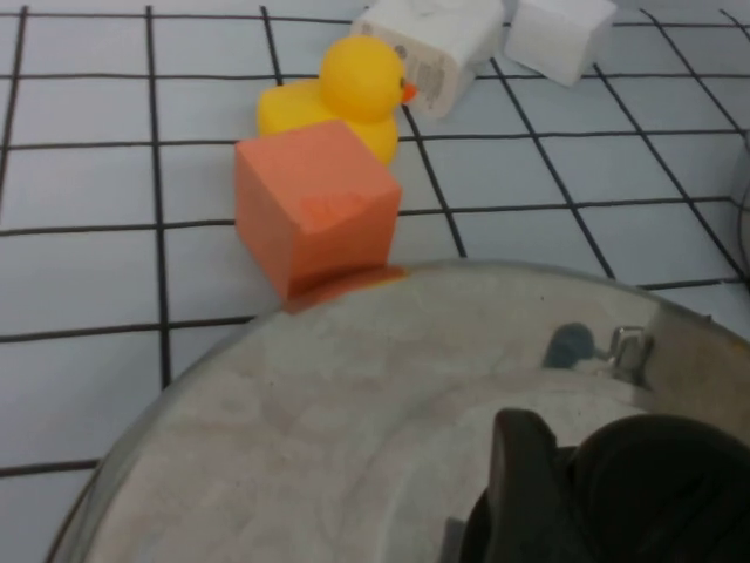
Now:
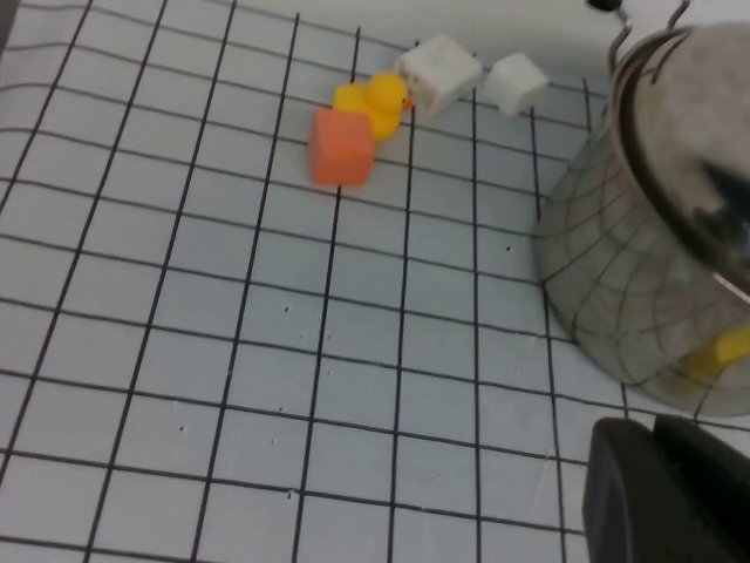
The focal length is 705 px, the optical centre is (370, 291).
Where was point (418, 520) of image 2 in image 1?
out of view
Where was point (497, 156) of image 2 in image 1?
[588, 153]
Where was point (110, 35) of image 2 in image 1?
out of view
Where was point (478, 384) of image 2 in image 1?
out of view
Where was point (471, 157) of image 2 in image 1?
[544, 164]
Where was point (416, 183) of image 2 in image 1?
[474, 238]
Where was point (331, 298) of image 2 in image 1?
out of view
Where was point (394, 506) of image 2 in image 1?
out of view
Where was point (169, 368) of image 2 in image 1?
out of view
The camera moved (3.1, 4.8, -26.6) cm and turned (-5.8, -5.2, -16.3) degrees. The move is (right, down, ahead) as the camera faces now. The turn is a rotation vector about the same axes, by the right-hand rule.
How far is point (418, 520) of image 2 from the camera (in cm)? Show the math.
Same point in image 1: out of view, so can't triangulate
Depth ≈ 37.3 cm
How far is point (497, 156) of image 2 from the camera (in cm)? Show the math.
Same point in image 1: (588, 153)
Lens distortion: small
Corrected for the turn = (588, 153) rotated by (5.8, 5.2, 16.3) degrees = (708, 153)
Disparity in x = 708 − 497 = 211 px
Pixels from centre = 708 − 370 = 338 px
Depth = (focal length × move right − pixels from centre × move ahead) / disparity = (705 × 3.1 − 338 × (-26.6)) / 211 = (2185.5 − (-8990.8)) / 211 = 11176.3 / 211 = 53.0 cm
